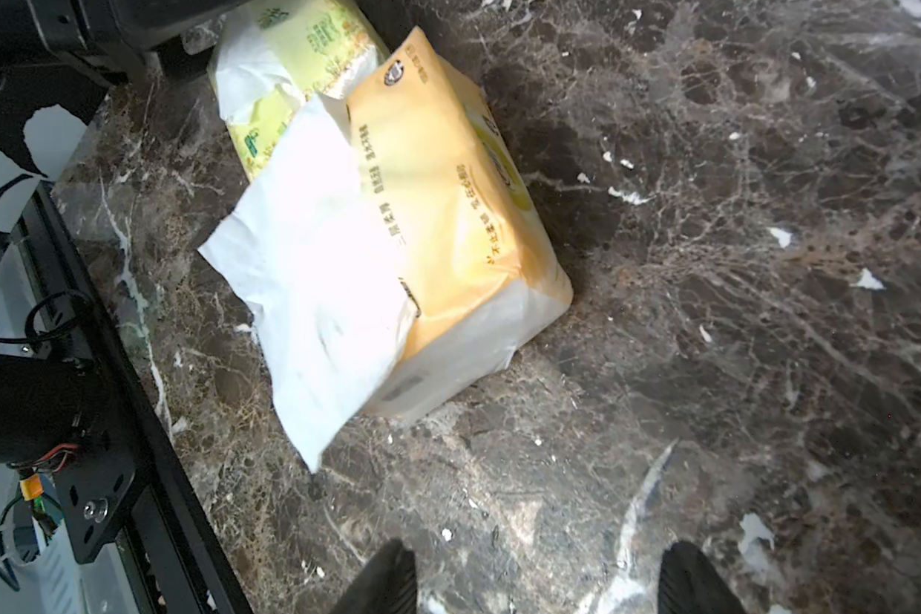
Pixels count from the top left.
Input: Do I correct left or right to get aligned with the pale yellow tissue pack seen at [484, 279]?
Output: left
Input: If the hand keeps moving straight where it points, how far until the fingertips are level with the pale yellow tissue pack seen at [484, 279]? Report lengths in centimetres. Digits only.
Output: 8
